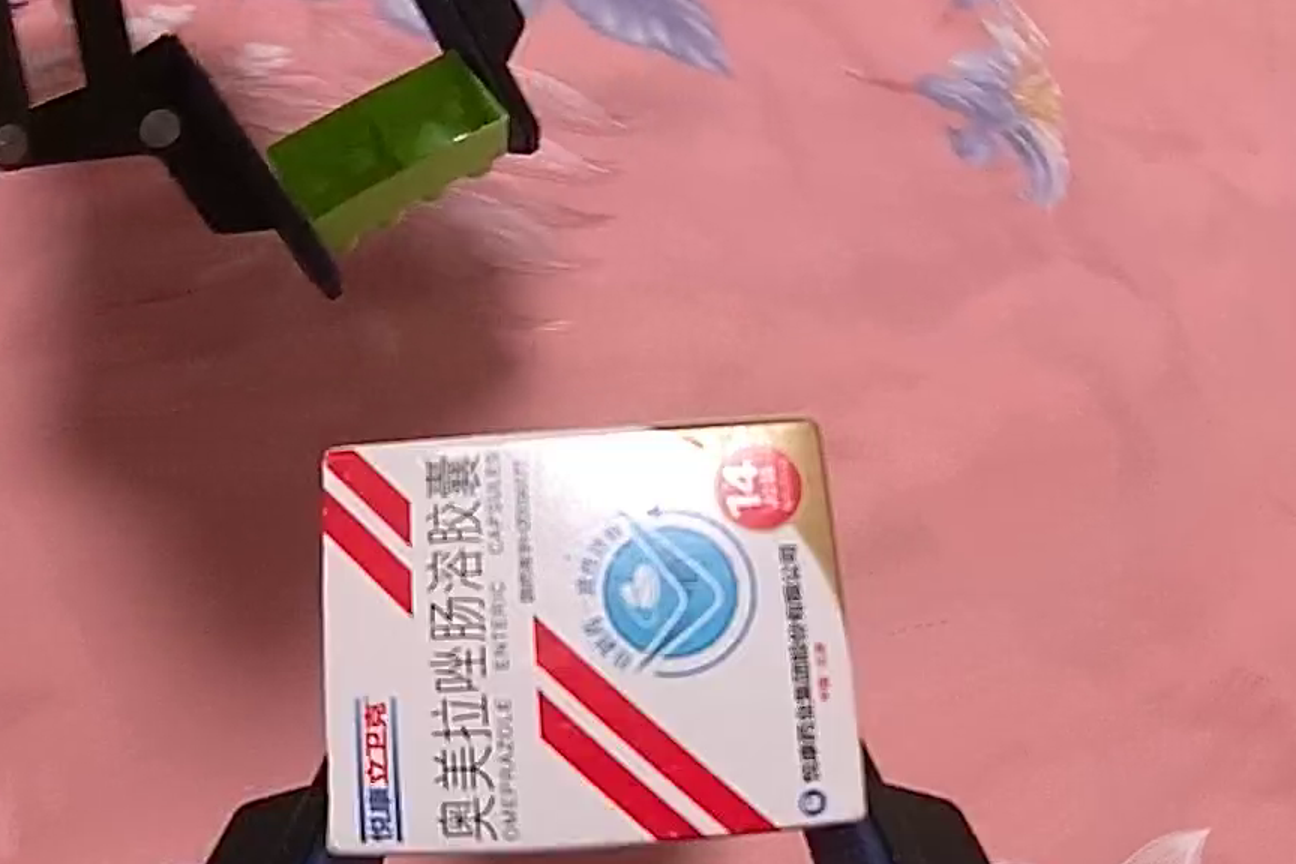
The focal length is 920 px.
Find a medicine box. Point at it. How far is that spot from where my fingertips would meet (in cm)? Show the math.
Where the fingertips would meet: pixel (602, 751), depth ≈ 12.9 cm
Medicine box: pixel (591, 641), depth ≈ 8.9 cm
Ahead = object depth - fingertip depth = 8.9 - 12.9 = -4.0 cm
Right of the fingertips ≈ -0.1 cm
Down from the fingertips ≈ -2.2 cm
Total distance = sqrt(ahead^2 + right^2 + down^2) = sqrt((-4.0)^2 + (-0.1)^2 + (-2.2)^2) = 4.6 cm
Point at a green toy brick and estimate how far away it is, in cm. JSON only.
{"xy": [389, 153], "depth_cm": 16.3}
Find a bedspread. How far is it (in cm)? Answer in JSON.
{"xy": [1206, 416], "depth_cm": 25.2}
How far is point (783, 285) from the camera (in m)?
0.255
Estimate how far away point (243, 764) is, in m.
0.196
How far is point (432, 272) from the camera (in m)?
0.247
